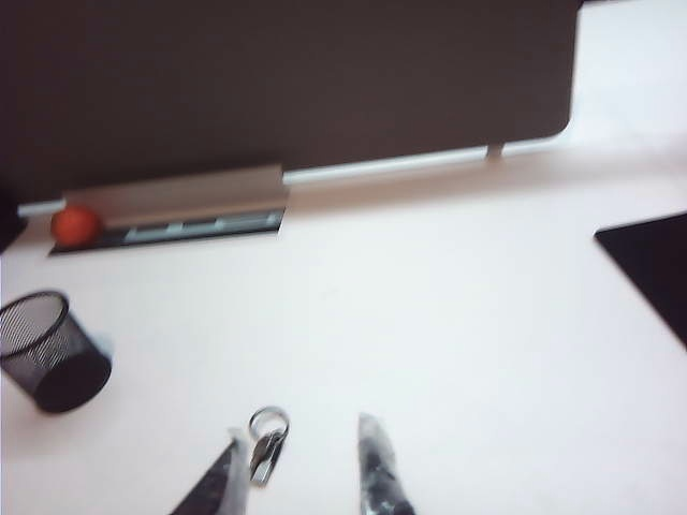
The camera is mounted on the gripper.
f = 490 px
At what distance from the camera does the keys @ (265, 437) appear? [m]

0.44 m.

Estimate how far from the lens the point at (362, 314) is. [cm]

54 cm.

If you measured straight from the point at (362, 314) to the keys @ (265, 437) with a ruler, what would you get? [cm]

17 cm.

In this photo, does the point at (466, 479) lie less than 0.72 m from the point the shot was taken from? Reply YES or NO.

YES.

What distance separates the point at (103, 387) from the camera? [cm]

52 cm.

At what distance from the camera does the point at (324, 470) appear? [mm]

408 mm.

